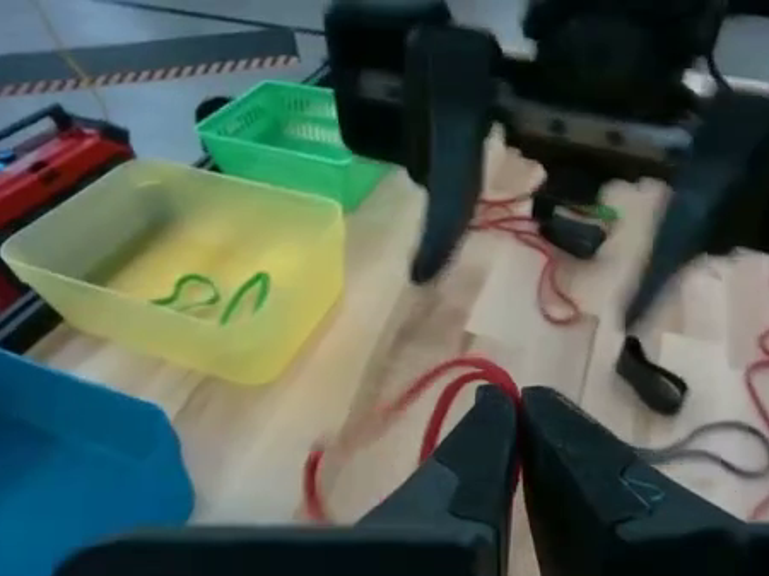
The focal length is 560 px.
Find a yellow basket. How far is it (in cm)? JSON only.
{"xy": [166, 221], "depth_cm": 44.0}
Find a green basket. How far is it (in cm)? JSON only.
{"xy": [299, 159], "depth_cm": 44.3}
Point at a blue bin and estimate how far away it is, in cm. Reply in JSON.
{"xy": [48, 462], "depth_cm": 30.8}
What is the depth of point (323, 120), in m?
0.534
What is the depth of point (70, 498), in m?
0.294
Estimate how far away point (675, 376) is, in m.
0.334
